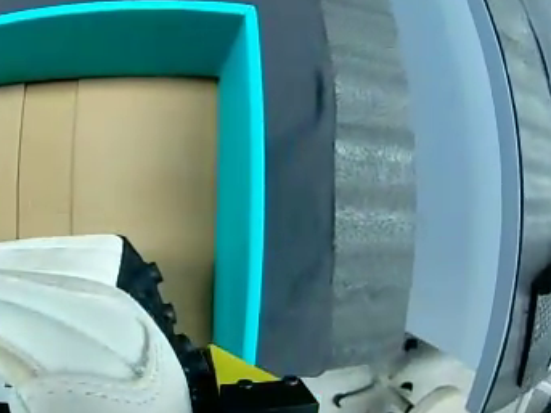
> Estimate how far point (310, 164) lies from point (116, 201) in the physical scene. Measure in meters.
0.209 m
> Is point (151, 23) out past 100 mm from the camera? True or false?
true
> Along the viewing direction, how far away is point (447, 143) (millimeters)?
717 mm
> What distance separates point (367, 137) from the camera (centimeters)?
39.9 cm
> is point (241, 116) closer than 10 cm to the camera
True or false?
false
